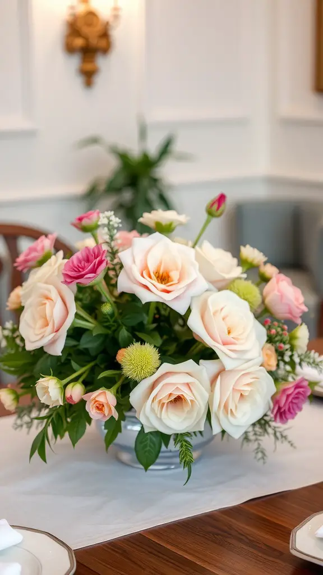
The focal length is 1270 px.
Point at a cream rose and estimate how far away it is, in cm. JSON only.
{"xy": [160, 272], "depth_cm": 140.1}
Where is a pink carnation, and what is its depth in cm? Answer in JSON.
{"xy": [284, 299], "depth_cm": 146.9}
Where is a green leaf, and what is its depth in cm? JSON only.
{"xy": [147, 447], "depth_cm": 141.9}
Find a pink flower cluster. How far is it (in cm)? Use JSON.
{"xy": [290, 400], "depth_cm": 142.3}
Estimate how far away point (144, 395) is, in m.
1.383
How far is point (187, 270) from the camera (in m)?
1.393
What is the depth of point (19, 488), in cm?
147.7
